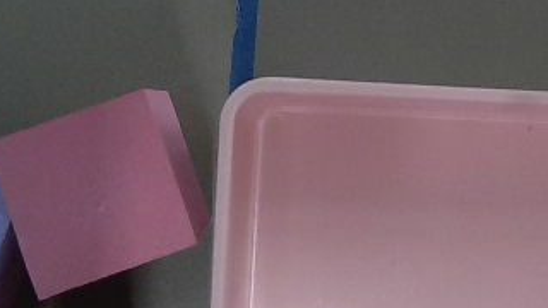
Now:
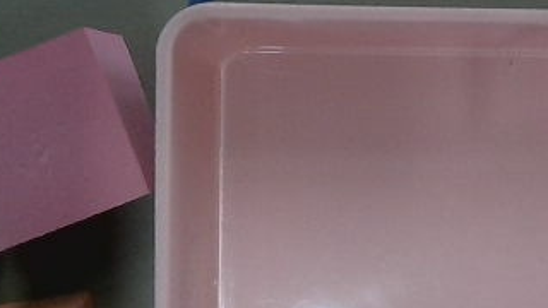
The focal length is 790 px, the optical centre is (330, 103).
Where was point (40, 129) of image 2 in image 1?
[98, 181]
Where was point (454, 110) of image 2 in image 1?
[475, 170]
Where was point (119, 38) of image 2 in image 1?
[166, 94]
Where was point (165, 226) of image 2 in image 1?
[220, 280]
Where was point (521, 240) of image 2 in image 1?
[535, 295]
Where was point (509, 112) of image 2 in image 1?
[526, 174]
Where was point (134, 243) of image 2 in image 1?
[170, 287]
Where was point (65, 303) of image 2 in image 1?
out of view
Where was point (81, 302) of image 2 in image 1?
out of view
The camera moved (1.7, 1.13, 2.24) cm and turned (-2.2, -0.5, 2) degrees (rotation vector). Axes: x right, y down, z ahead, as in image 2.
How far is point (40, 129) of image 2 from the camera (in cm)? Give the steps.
Same point in image 1: (98, 181)
Lens distortion: small
Corrected for the turn = (98, 181) rotated by (2.2, 0.5, -2) degrees = (109, 158)
Disparity in x = 109 - 40 = 69 px
Pixels from centre = 109 - 330 = -221 px
Depth = (focal length · move right - pixels from centre · move ahead) / disparity = (790 · 1.7 - (-221) · 2.24) / 69 = (1343 - (-495.04)) / 69 = 1838.04 / 69 = 26.6 cm
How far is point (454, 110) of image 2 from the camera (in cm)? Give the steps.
Same point in image 1: (475, 170)
Lens distortion: small
Corrected for the turn = (475, 170) rotated by (2.2, 0.5, -2) degrees = (484, 134)
Disparity in x = 484 - 454 = 30 px
Pixels from centre = 484 - 330 = 154 px
Depth = (focal length · move right - pixels from centre · move ahead) / disparity = (790 · 1.7 - 154 · 2.24) / 30 = (1343 - 344.96) / 30 = 998.04 / 30 = 33.3 cm
